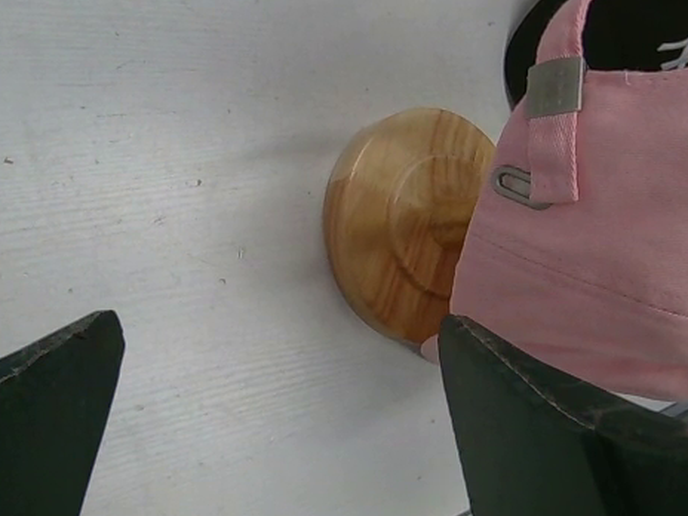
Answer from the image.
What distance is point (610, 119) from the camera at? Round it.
Around 20 centimeters.
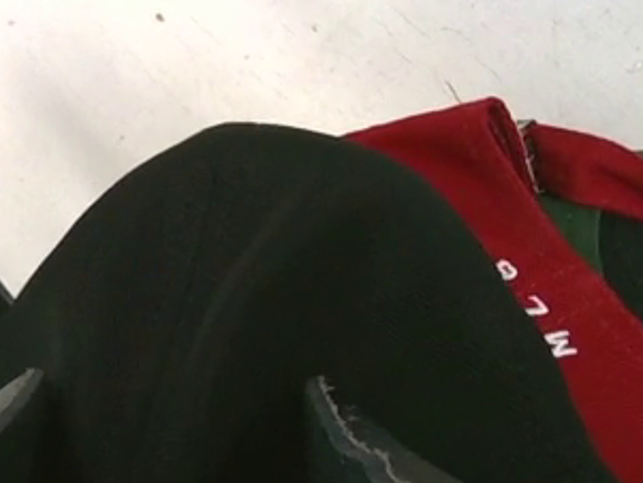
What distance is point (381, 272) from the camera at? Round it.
Around 16 centimeters.
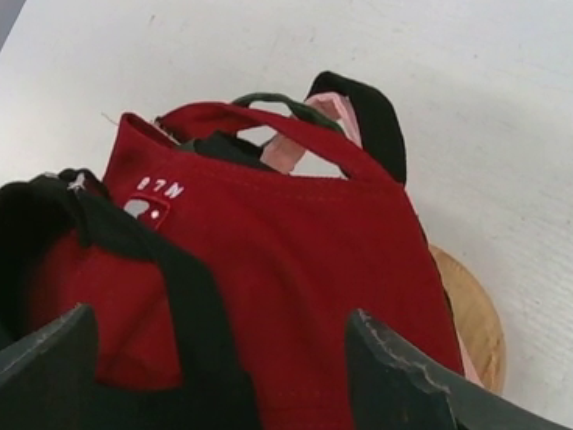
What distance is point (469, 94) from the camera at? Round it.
Around 42 centimeters.
